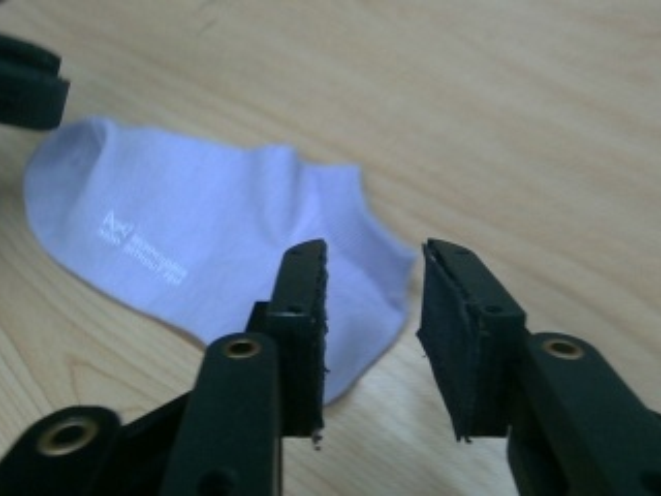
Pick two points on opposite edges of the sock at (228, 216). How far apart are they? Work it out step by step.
Physical size ≈ 7.9 cm
Edges: (177, 325), (261, 147)
Apparent size = √((261 − 177)² + (325 − 147)²) = 197 px
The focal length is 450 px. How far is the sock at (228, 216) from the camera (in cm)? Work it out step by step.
Distance = focal length × physical size ÷ apparent size = 450 × 7.9 ÷ 197 = 18.0 cm
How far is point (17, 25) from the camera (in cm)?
29.7
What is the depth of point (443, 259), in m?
0.09
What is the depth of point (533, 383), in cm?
6.7
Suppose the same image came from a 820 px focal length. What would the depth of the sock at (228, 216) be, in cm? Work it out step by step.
Distance = focal length × physical size ÷ apparent size = 820 × 7.9 ÷ 197 = 32.9 cm
